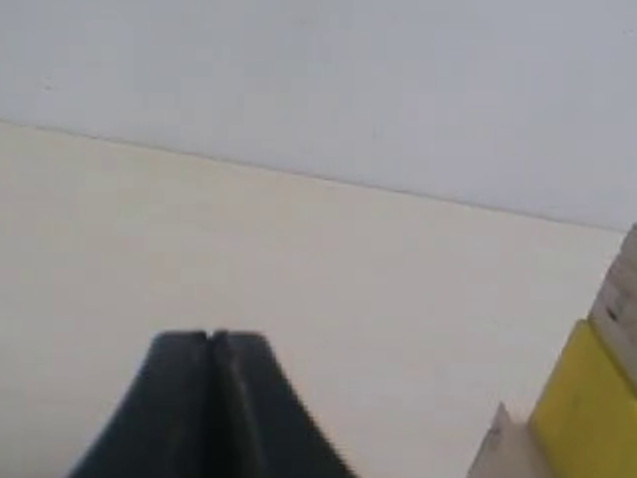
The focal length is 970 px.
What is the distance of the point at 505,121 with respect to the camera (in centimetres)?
77.1

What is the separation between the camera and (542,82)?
0.754 metres

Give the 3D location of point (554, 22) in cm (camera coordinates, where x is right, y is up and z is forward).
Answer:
(17.1, 15.8, 72.6)

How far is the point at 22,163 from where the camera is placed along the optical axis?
2.213 feet

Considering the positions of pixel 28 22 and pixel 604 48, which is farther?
pixel 604 48

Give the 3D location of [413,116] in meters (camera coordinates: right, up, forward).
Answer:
(0.073, 0.095, 0.759)

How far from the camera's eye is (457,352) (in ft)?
2.079

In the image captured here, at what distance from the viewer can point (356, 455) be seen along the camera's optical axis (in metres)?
0.528

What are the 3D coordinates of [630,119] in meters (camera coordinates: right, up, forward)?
(0.238, 0.093, 0.783)

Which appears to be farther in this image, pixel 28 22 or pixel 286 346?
pixel 28 22

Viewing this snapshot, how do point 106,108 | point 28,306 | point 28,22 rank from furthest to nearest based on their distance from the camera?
point 106,108 > point 28,22 > point 28,306

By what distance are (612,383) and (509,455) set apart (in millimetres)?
73

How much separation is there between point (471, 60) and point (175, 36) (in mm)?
221

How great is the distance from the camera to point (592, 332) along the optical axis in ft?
1.377

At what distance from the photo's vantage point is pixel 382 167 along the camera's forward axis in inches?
30.85

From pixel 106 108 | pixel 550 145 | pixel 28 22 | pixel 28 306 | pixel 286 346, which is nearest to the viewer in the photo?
pixel 28 306

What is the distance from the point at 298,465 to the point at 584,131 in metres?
0.734

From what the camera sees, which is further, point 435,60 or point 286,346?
point 435,60

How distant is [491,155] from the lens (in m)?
0.788

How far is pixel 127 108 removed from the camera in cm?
72.4

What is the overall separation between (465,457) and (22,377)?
0.240 meters

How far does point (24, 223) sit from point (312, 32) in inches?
9.84

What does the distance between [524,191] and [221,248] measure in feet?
0.926
